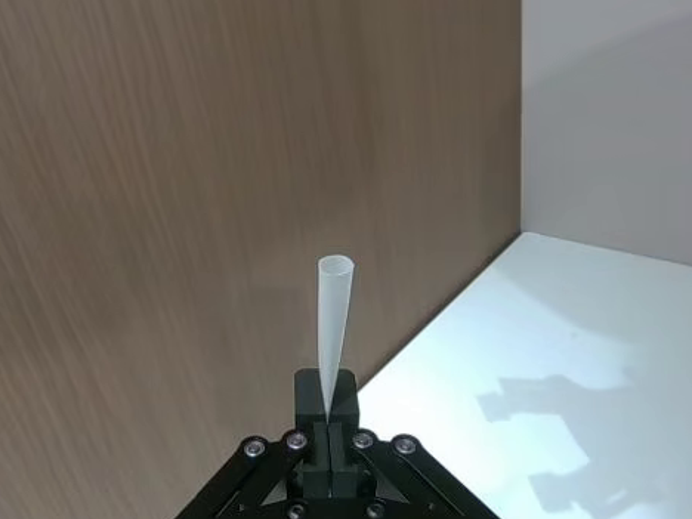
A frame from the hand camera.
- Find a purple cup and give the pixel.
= not in this picture
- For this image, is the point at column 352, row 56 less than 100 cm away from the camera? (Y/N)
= Y
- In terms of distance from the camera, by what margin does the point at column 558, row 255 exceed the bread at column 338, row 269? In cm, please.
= can't see any bread
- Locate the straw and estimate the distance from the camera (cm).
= column 334, row 323, 15.7 cm
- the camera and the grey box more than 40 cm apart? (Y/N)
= not found
